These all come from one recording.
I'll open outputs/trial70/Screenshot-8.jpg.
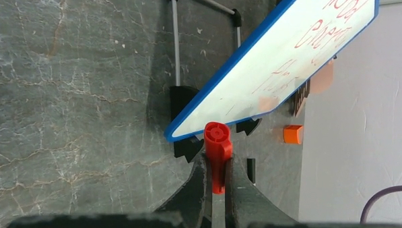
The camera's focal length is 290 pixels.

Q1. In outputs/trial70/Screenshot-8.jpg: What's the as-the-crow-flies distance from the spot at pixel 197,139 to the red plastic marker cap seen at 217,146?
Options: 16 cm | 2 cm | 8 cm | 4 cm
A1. 16 cm

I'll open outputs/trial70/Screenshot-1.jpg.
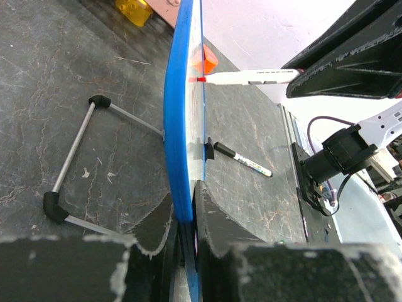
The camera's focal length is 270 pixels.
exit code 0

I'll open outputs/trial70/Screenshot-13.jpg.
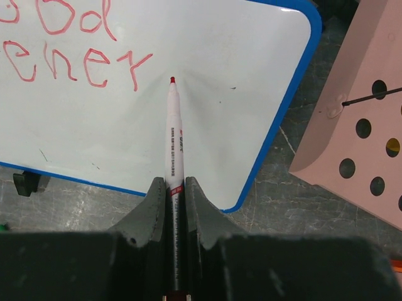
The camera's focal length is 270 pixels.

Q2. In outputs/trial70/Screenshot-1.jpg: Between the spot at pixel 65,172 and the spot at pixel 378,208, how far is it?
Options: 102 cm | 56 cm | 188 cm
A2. 102 cm

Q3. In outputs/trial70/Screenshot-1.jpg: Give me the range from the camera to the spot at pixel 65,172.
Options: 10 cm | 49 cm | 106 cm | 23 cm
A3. 23 cm

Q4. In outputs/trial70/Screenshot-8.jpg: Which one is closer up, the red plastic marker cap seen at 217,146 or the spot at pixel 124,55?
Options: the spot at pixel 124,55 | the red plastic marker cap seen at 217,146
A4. the red plastic marker cap seen at 217,146

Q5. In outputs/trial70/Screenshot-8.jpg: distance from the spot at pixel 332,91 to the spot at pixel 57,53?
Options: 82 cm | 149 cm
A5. 82 cm

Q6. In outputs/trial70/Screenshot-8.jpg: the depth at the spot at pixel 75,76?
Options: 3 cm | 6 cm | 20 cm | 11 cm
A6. 20 cm

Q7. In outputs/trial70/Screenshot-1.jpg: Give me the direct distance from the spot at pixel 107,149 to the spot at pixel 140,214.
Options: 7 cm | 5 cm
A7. 7 cm

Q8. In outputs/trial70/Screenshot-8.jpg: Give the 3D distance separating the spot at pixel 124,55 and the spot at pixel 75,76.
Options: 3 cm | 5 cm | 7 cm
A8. 5 cm

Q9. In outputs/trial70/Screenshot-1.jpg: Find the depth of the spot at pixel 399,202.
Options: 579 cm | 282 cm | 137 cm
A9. 282 cm

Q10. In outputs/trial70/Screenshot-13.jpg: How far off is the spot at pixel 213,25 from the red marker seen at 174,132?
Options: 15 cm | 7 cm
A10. 7 cm

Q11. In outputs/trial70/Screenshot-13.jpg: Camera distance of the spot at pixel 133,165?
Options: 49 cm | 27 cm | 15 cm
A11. 27 cm

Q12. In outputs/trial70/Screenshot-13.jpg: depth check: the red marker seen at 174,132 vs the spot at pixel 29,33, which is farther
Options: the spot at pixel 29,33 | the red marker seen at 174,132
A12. the spot at pixel 29,33

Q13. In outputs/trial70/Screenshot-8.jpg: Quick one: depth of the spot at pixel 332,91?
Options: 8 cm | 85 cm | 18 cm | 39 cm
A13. 85 cm

